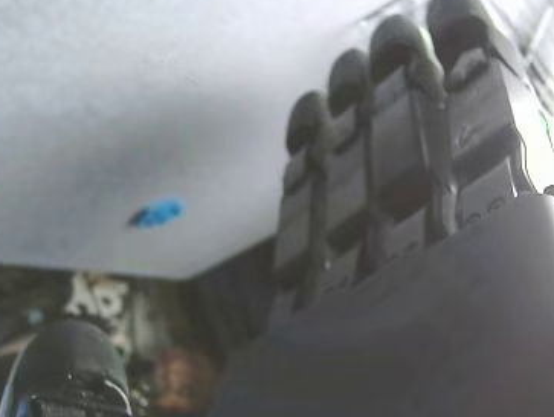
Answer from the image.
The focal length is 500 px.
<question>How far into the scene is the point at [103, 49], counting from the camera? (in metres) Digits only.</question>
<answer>0.28</answer>
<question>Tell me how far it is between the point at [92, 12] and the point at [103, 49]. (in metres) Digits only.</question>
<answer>0.03</answer>
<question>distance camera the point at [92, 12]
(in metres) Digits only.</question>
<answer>0.25</answer>
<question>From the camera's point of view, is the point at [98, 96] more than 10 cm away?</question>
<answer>Yes</answer>
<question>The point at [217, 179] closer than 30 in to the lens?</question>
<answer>Yes</answer>
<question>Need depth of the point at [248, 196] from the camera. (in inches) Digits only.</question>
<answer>26</answer>
